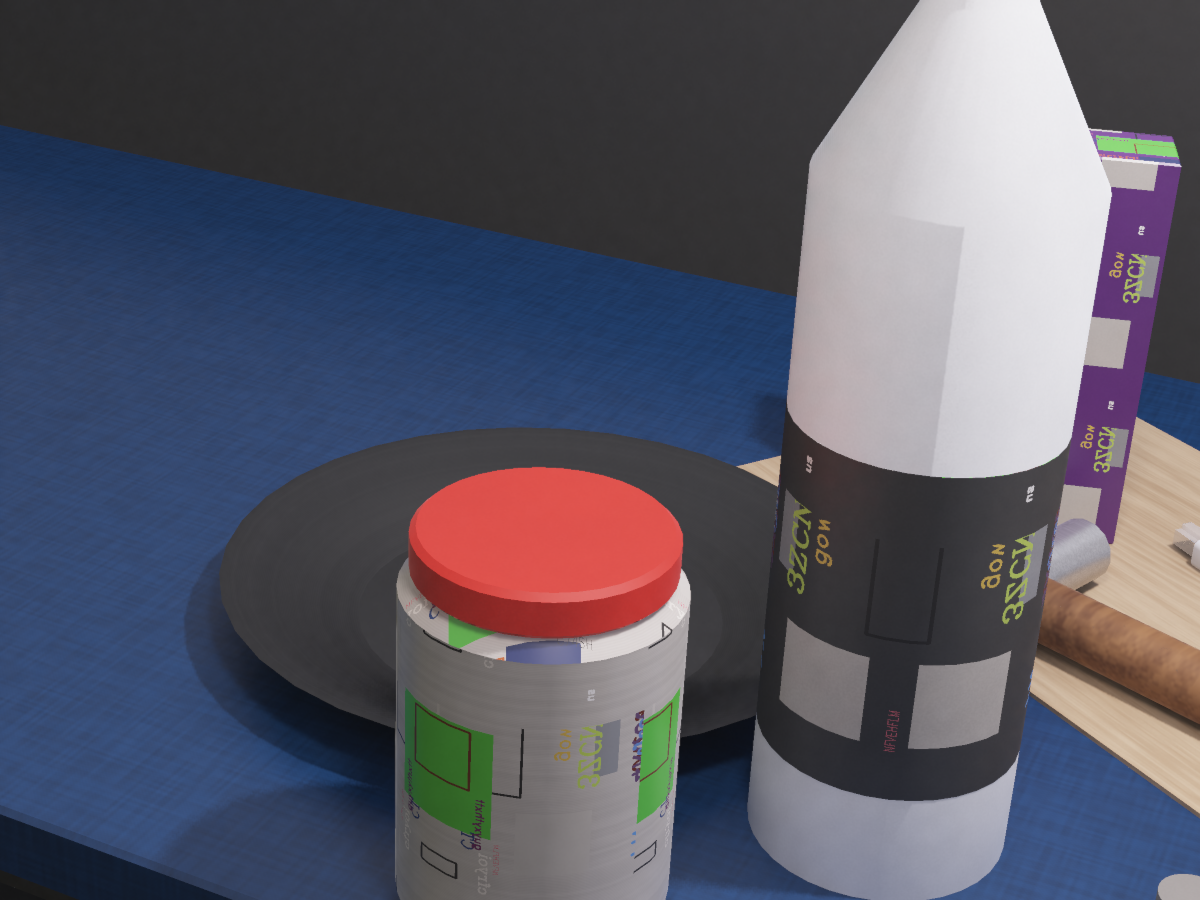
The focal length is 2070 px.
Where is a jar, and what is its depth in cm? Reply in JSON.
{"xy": [538, 690], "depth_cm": 58.3}
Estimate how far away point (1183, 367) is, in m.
1.18
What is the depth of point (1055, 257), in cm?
58.0
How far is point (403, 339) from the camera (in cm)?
106.1
